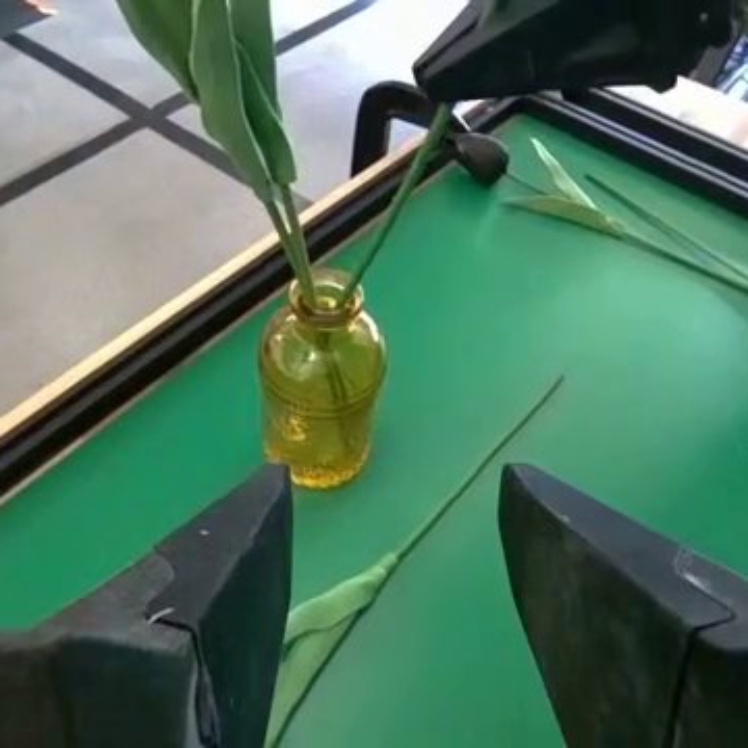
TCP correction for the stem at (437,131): 0.03 m to the right; 0.06 m up
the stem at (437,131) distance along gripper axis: 0.17 m
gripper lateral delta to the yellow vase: 0.02 m to the left
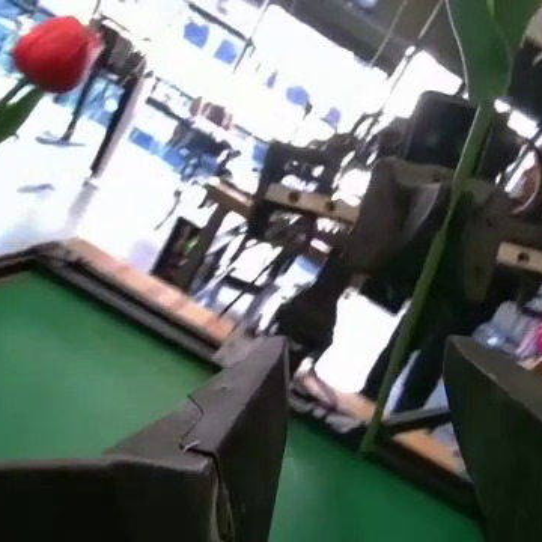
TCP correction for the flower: 0.15 m to the left; 0.08 m up
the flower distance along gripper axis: 0.18 m
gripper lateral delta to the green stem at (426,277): 0.03 m to the right
